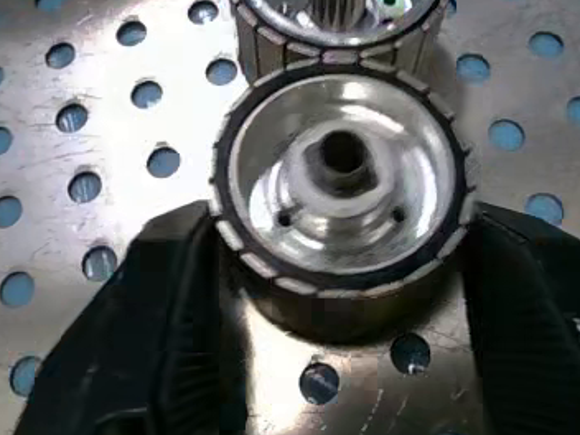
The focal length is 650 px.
How far is it from pixel x=20, y=341 over to pixel x=437, y=315? (in inches) Digits only.
2.7
Distance of pixel x=572, y=43 relative to pixel x=111, y=102? (in inches) Digits only.
3.5
Looking at this photo, what's the depth of pixel x=20, y=341? (in inches) Digits only.
4.2
